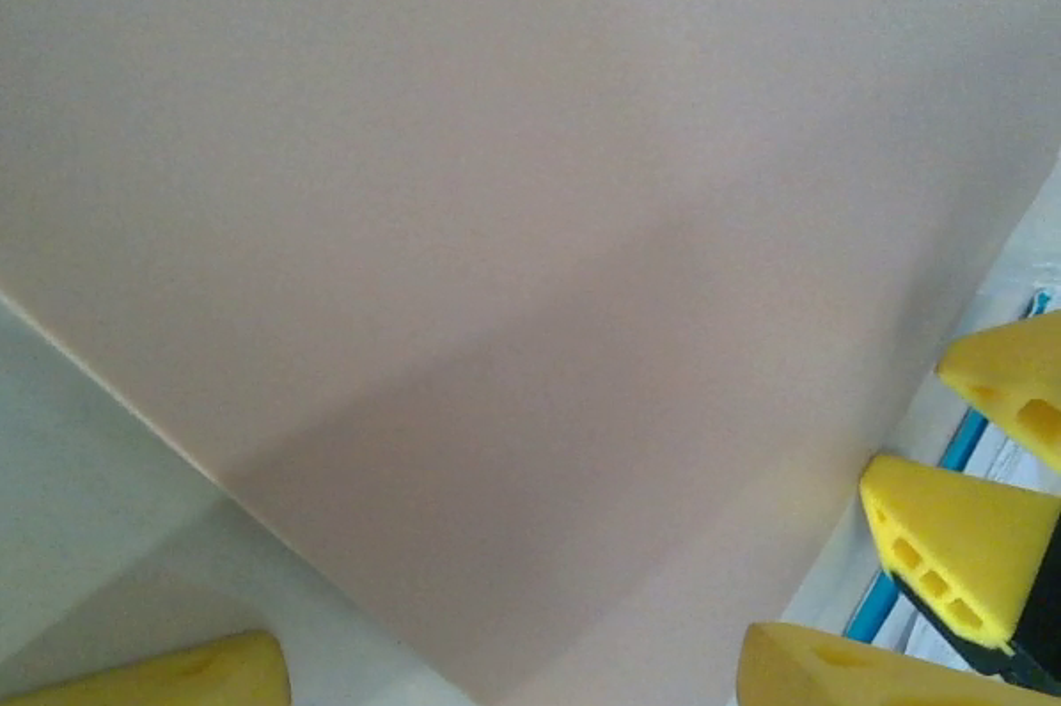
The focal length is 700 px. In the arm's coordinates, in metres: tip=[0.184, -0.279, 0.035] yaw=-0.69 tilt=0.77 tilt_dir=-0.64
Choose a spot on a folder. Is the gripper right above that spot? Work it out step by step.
Folder: pixel (549, 275)
Going straight down, the gripper lands at: (414, 591)
Gap right in the image ~ 0.030 m
Gap up in the image ~ 0.043 m
Image right, in the arm's axes = (cos(yaw), sin(yaw)) = (cos(-0.69), sin(-0.69)) = (0.771, -0.637)
Image up, in the arm's axes = (-sin(yaw), cos(yaw)) = (0.637, 0.771)
Move = gap right * image right + gap up * image up = 0.030 * (0.771, -0.637) + 0.043 * (0.637, 0.771) = (0.051, 0.014) m
New position = tip + move = (0.184, -0.279) + (0.051, 0.014) = (0.235, -0.265) m
Distance to move = sqrt(0.051**2 + 0.014**2) = 0.053 m
Lined up (within 0.02 m)? 0.053 >= 0.02, so no
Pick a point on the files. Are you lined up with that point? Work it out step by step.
Files: pixel (973, 437)
Going straight down, the gripper lands at: (414, 591)
Gap right in the image ~ 0.304 m
Gap up in the image ~ -0.079 m (measured parallel to the ground, though from here the point appears above the landing spot)
Image right, in the arm's axes = (cos(yaw), sin(yaw)) = (cos(-0.69), sin(-0.69)) = (0.771, -0.637)
Image up, in the arm's axes = (-sin(yaw), cos(yaw)) = (0.637, 0.771)
Move = gap right * image right + gap up * image up = 0.304 * (0.771, -0.637) + (-0.079) * (0.637, 0.771) = (0.184, -0.255) m
New position = tip + move = (0.184, -0.279) + (0.184, -0.255) = (0.368, -0.534) m
Distance to move = sqrt(0.184**2 + (-0.255)**2) = 0.314 m
Lined up (within 0.02 m)? 0.314 >= 0.02, so no
